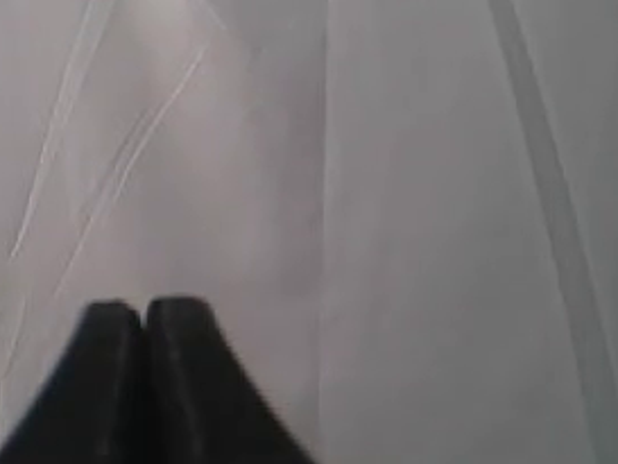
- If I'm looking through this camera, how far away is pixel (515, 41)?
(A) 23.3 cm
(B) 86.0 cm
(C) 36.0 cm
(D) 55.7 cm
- B
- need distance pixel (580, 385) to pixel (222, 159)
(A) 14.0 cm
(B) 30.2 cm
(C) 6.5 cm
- B
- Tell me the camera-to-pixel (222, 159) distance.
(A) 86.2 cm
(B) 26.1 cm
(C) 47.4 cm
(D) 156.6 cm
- A
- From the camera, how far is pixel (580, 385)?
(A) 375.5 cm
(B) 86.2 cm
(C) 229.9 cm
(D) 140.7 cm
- B
